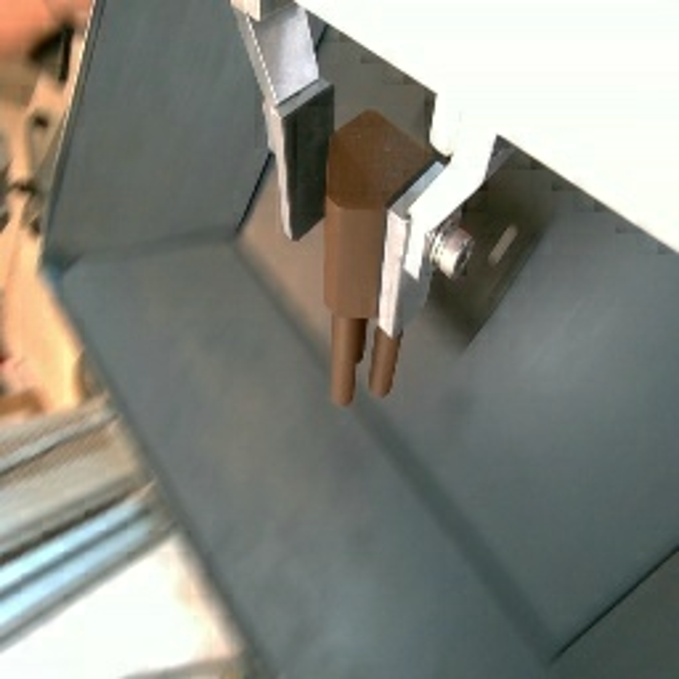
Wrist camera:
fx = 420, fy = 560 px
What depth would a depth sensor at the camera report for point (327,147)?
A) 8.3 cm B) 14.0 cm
B) 14.0 cm
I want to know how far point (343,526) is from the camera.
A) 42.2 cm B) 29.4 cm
A) 42.2 cm
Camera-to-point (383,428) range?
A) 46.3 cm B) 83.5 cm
A) 46.3 cm
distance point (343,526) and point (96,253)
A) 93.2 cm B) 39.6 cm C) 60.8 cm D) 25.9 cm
B) 39.6 cm
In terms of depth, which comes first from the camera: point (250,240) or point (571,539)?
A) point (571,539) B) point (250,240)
A) point (571,539)
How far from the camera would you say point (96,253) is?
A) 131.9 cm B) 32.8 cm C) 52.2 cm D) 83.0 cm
C) 52.2 cm
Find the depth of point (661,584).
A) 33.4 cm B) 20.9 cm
A) 33.4 cm
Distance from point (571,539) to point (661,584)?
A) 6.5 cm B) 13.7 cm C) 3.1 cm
A) 6.5 cm
